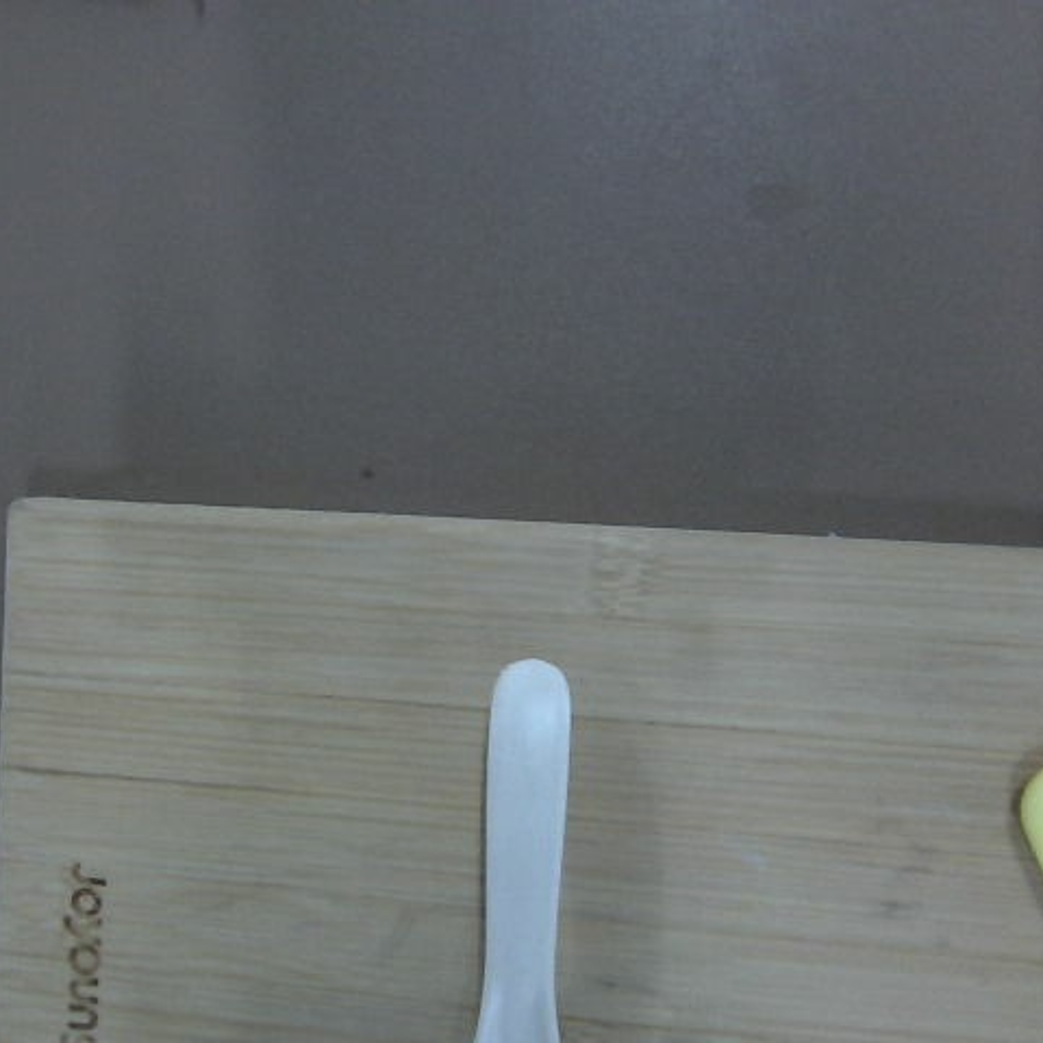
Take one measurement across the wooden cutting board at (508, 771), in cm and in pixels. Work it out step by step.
Actual span ≈ 22.8 cm
Edge pixels: (1, 771), (1026, 771)
Span in pixels = 1026 - 1 = 1025 px
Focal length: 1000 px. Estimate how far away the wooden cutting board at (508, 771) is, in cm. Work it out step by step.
Distance from the camera = focal length * actual span / span in pixels = 1000 * 22.8 / 1025 = 22.2 cm
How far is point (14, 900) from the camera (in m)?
0.24
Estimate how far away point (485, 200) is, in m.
0.24
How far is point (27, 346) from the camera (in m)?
0.25
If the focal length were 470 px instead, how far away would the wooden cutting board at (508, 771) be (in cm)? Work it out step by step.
Distance from the camera = focal length * actual span / span in pixels = 470 * 22.8 / 1025 = 10.5 cm
